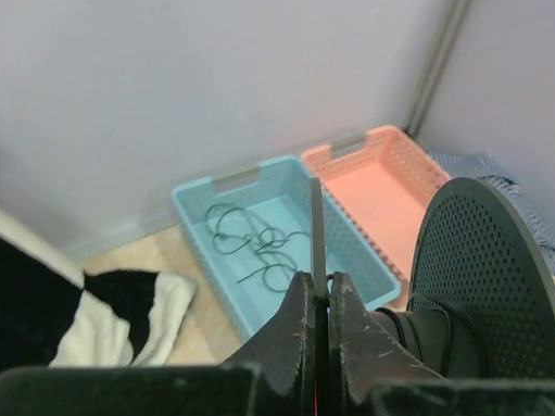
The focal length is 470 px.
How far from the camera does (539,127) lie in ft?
2.526

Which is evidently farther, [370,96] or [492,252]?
[370,96]

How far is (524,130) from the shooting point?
0.797 meters

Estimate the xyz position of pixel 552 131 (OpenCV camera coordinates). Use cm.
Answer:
(46.5, -12.9, 75.2)

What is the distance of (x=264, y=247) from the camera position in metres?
0.734

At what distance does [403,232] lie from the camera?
0.784m

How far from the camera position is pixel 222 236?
0.737m

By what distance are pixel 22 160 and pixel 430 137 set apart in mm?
757

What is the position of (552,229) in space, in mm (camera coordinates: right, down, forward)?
(492, 39, 791)

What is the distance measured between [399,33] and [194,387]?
33.83 inches

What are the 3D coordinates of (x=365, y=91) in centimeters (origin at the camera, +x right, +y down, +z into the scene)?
(16.4, -21.5, 86.4)

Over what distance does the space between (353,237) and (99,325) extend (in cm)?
34.7

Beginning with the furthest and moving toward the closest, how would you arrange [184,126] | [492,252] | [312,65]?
[312,65], [184,126], [492,252]

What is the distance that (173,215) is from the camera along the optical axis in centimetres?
78.3

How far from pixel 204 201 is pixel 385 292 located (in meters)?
0.302

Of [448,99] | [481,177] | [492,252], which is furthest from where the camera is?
[448,99]

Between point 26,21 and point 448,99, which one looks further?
point 448,99

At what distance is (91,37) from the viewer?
1.775 ft

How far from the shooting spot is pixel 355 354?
0.083 metres

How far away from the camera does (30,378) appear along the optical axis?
3.6 centimetres

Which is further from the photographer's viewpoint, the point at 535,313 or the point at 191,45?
the point at 191,45

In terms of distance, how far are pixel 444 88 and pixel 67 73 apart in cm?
67.8

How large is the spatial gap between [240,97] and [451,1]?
42.3 cm
